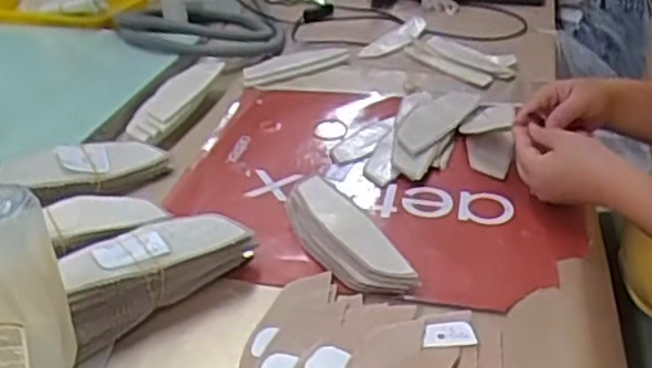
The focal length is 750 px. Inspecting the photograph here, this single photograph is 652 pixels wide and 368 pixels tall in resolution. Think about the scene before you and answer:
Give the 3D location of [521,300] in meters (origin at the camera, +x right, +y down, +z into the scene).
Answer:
(0.163, 0.097, 0.619)

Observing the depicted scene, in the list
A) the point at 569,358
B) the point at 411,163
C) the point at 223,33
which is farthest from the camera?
the point at 223,33

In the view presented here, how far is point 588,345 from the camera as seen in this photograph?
0.58 meters

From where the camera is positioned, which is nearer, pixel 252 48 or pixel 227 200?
pixel 227 200

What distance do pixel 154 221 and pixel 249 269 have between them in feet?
0.30

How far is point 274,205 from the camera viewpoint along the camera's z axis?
2.456ft

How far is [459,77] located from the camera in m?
1.05

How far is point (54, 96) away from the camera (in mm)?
1188

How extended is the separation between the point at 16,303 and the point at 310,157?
1.391 ft

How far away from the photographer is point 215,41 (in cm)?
107.8

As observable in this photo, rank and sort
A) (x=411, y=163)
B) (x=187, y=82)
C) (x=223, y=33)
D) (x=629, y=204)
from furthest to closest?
(x=223, y=33), (x=187, y=82), (x=411, y=163), (x=629, y=204)

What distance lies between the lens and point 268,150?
83.4 cm

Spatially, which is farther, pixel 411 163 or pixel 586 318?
pixel 411 163

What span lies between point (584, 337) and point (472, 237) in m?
0.15

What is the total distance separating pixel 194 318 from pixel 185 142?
0.29 metres

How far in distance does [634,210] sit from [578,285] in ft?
0.38

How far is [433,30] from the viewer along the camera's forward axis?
3.971ft

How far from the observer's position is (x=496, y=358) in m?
0.56

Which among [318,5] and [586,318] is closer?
[586,318]

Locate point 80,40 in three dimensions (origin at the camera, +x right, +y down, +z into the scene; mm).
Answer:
(-363, -212, 1119)

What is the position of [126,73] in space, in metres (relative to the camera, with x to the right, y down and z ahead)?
(-0.295, -0.163, 1.116)

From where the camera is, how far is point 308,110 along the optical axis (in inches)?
36.28

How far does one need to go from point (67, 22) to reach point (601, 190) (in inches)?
32.18
